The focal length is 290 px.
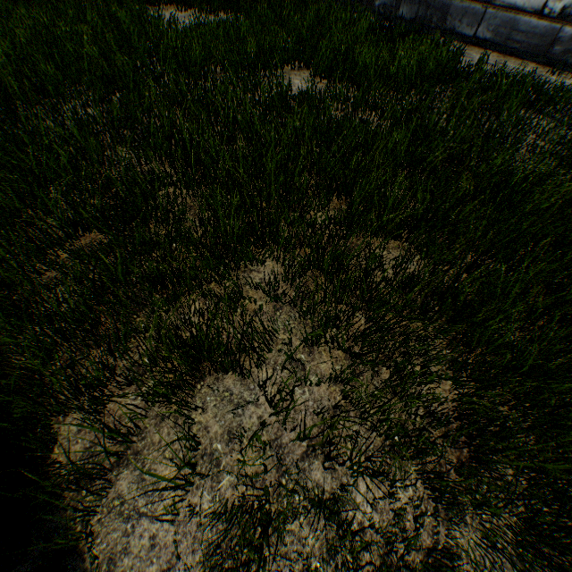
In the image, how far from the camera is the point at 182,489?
1.92 metres

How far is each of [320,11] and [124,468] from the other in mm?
11908

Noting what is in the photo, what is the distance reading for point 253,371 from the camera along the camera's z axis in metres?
2.57

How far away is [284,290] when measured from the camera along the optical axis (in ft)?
9.35

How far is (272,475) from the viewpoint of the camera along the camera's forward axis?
2.13 metres

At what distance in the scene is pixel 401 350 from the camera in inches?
108

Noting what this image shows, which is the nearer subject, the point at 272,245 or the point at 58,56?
the point at 272,245

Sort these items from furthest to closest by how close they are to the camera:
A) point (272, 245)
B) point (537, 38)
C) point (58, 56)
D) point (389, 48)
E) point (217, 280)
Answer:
point (537, 38) > point (389, 48) > point (58, 56) > point (272, 245) > point (217, 280)

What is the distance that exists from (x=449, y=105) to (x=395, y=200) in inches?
108

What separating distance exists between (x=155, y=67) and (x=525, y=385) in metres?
7.87

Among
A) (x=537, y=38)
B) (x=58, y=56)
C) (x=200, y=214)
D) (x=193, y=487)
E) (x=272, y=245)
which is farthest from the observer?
(x=537, y=38)

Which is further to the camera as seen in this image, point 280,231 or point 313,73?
point 313,73

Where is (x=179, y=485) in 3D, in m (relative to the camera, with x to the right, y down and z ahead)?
(-0.69, 1.30, 1.86)

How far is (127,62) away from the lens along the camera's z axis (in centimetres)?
594

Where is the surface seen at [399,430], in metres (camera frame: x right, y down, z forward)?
(0.83, 1.06, 2.11)

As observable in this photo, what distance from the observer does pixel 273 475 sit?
2.13 m

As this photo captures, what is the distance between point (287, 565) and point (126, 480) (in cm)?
125

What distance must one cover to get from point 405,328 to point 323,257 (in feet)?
3.57

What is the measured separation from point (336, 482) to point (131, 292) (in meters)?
2.48

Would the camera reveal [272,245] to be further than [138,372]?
Yes

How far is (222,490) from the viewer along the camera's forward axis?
6.79 feet

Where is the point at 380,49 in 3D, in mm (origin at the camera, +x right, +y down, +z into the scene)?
(2243, -5624, 6805)

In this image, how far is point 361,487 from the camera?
2.12 metres
